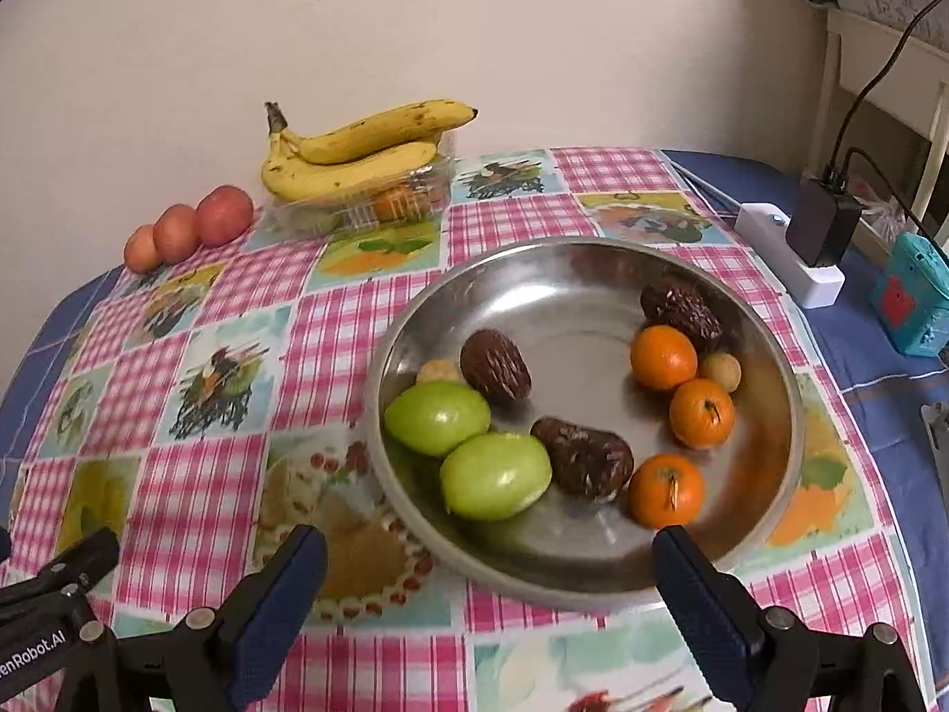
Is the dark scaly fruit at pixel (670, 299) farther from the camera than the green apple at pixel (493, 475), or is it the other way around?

The dark scaly fruit

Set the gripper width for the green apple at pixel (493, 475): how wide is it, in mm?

50 millimetres

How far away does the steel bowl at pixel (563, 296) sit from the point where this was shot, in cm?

28.3 centimetres

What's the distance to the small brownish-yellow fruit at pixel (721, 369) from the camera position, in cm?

21.6 centimetres

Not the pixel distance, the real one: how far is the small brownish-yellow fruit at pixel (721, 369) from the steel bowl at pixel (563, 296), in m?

0.119 metres

